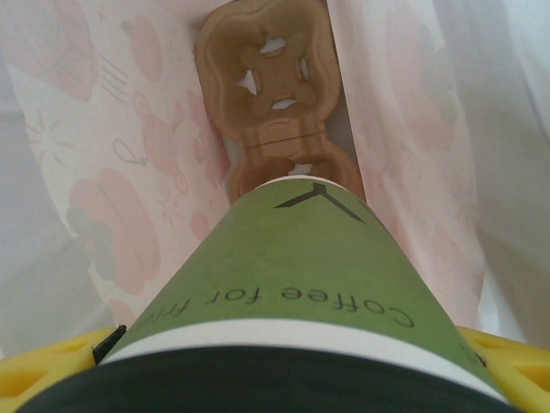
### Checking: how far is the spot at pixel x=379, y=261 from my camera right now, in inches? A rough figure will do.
roughly 3 inches

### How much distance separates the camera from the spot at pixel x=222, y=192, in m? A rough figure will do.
roughly 0.29 metres

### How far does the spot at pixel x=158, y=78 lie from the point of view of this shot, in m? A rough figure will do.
roughly 0.22 metres

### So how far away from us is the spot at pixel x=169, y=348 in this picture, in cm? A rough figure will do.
roughly 5 centimetres

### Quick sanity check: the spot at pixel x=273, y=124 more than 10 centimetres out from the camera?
yep

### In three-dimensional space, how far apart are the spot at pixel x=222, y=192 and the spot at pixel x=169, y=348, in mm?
roughly 237 millimetres

